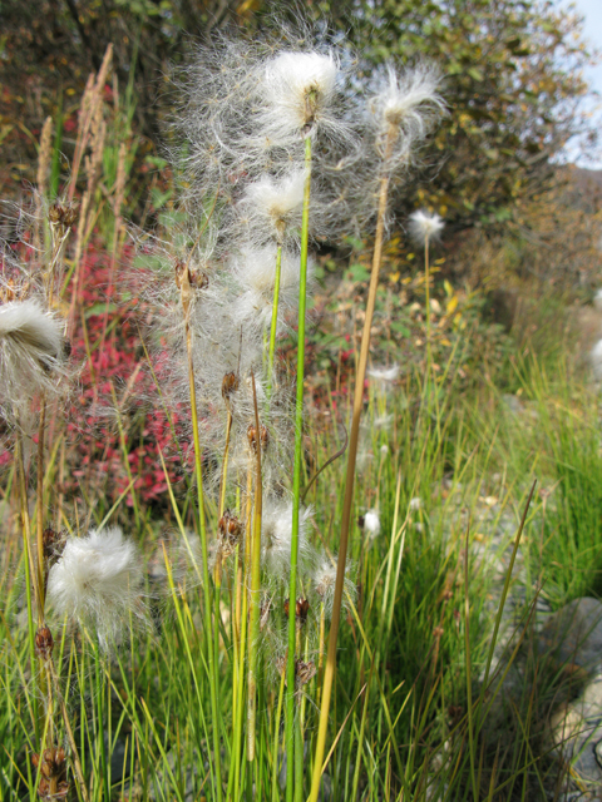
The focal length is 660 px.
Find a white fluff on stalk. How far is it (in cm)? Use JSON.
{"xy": [98, 583], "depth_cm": 35.5}
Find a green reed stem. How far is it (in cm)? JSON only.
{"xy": [296, 488], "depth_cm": 29.3}
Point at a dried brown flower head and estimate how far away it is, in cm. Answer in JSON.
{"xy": [52, 773], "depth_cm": 29.9}
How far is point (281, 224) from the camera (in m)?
0.331
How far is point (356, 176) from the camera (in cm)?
45.0
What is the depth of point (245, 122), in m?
0.384
